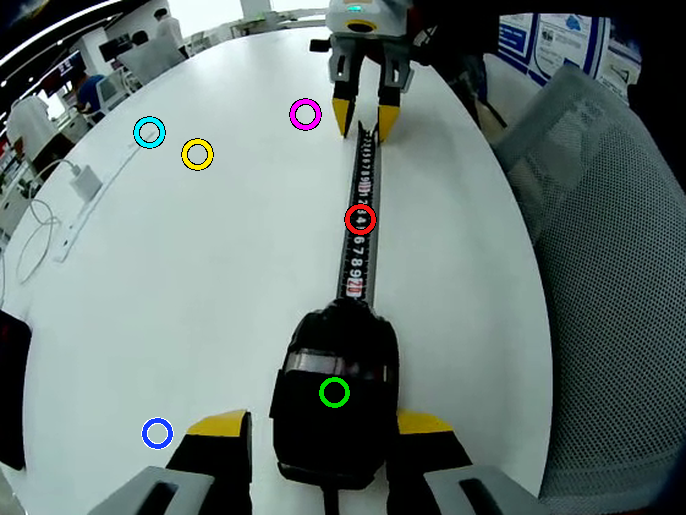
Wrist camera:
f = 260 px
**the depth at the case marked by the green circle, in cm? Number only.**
7.1

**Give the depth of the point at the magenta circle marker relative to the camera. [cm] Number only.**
33.6

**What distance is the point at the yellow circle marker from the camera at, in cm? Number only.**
29.5

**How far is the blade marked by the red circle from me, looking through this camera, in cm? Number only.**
21.0

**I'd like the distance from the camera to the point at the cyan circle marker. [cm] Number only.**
37.0

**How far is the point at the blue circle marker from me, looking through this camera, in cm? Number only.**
12.2

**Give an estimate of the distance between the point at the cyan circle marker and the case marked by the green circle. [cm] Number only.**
56.6

